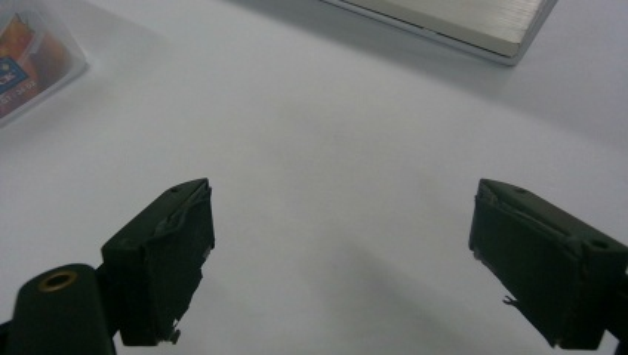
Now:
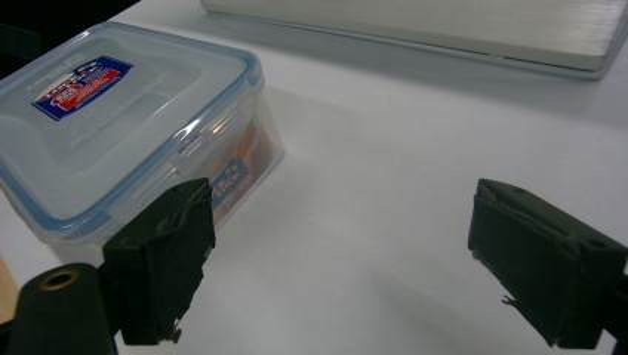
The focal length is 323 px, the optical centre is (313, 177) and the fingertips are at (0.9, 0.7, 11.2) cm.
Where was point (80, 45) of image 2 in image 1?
out of view
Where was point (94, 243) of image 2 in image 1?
out of view
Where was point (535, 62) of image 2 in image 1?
[463, 42]
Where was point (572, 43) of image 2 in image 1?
[496, 28]
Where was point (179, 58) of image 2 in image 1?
out of view
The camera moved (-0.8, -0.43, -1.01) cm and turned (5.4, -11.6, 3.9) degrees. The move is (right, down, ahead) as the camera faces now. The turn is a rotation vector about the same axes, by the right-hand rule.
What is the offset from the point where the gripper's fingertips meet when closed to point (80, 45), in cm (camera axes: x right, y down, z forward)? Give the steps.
Match in image 1: out of view, so can't triangulate
Depth by eye: about 22.8 cm
Right of the camera: about -16.6 cm
Down from the camera: about -9.4 cm
Offset = (right, down, depth) - fingertips = (-16.6, -9.4, 22.8) - (0.9, 0.7, 11.2) = (-17.5, -10.1, 11.6) cm
Would the fingertips close on that exact spot? no
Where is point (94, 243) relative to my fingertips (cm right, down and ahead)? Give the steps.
Match in image 1: out of view, so can't triangulate
Depth by eye: about 13.1 cm
Right of the camera = (x - centre x) * depth / focal length = (94 - 313) * 13.1 / 323 = -8.9 cm
Down from the camera = (y - centre y) * depth / focal length = (243 - 177) * 13.1 / 323 = 2.7 cm
Offset = (right, down, depth) - fingertips = (-8.9, 2.7, 13.1) - (0.9, 0.7, 11.2) = (-9.8, 2.0, 1.9) cm
Would the fingertips close on that exact spot? no
